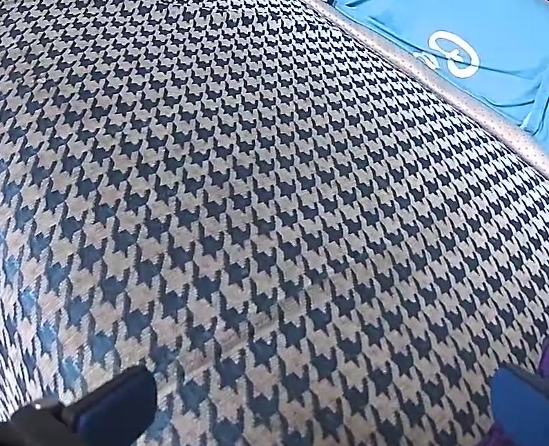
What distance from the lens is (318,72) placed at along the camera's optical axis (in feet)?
1.743

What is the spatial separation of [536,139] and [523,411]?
53.6cm

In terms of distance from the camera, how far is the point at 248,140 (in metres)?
0.397

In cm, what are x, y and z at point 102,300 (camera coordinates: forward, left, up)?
(25.3, 8.9, -3.9)

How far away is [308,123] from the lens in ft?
1.470

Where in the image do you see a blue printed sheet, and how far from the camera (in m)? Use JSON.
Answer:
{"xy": [451, 3], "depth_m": 0.601}

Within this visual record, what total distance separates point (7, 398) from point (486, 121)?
1.831ft

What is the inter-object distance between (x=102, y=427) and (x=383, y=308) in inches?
9.04

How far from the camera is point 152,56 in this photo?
0.450m

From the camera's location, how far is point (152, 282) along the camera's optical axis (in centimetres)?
26.7

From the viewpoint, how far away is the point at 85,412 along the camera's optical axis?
10.1cm

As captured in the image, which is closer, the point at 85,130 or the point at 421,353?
the point at 421,353

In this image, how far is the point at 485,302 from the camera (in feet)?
1.138

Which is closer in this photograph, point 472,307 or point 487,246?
point 472,307

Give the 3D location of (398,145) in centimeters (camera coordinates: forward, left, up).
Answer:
(46.4, -11.4, 7.3)

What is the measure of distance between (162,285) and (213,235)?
0.052 metres

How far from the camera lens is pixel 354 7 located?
26.75 inches

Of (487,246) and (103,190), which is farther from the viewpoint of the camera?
(487,246)
